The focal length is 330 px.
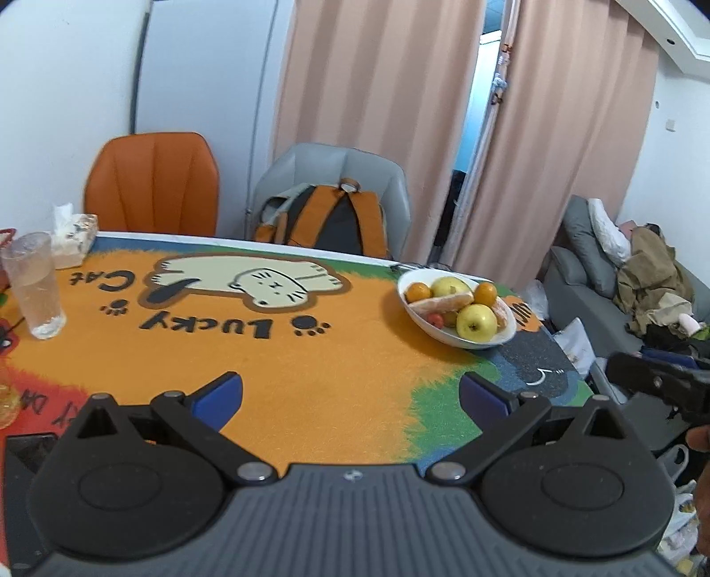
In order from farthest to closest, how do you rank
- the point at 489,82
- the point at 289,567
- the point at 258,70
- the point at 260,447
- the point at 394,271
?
1. the point at 489,82
2. the point at 258,70
3. the point at 394,271
4. the point at 260,447
5. the point at 289,567

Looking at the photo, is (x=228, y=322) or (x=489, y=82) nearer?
(x=228, y=322)

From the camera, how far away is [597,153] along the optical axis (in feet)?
5.316

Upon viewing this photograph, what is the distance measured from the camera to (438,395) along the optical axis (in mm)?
377

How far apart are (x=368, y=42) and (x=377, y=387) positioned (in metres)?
1.561

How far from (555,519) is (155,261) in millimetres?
608

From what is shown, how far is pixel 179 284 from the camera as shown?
46.1 centimetres

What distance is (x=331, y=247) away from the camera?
32.81 inches

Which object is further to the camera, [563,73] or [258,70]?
[563,73]

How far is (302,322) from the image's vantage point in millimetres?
448

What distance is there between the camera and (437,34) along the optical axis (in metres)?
1.214

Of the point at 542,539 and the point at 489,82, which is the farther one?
the point at 489,82

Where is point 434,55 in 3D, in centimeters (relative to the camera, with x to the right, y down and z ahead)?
(40.5, -118.5, 127.6)

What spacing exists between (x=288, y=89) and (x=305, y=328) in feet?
4.509

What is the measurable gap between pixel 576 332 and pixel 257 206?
1.713m

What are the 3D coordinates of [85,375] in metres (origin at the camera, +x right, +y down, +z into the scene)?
(-0.302, 0.090, 0.275)

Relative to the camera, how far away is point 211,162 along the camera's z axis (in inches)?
37.94

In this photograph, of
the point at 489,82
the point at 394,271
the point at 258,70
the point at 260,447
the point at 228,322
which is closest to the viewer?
the point at 260,447

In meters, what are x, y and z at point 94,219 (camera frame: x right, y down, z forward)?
(-0.514, -0.152, 0.497)

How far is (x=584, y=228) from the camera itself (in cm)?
178.9

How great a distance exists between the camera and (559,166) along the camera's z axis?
1635 mm

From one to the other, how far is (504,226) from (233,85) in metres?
1.616

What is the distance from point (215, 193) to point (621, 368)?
43.49 inches
